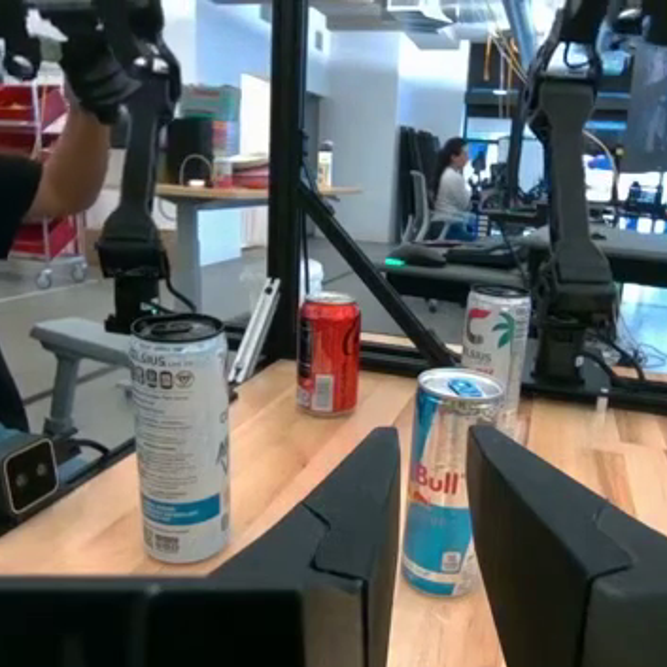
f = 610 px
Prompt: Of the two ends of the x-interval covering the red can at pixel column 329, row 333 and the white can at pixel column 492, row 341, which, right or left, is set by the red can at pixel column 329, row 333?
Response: Left.

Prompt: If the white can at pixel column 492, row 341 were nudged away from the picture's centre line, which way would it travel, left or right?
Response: Right.

